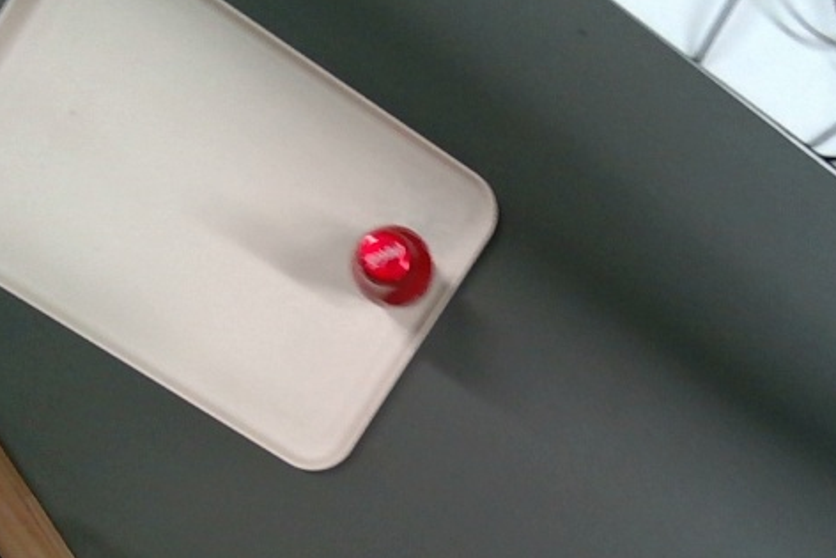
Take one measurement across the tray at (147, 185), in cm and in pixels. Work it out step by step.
True size ≈ 27.1 cm
Edge pixels: (106, 350), (291, 48)
Size in pixels = √((291 − 106)² + (350 − 48)²) = 354 px
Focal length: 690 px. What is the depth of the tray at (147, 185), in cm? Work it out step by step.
Depth = focal length × true size / size in pixels = 690 × 27.1 / 354 = 52.8 cm
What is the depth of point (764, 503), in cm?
58.7
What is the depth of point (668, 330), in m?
0.564
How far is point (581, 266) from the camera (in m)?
0.553
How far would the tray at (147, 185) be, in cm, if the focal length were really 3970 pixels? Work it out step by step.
Depth = focal length × true size / size in pixels = 3970 × 27.1 / 354 = 303.9 cm
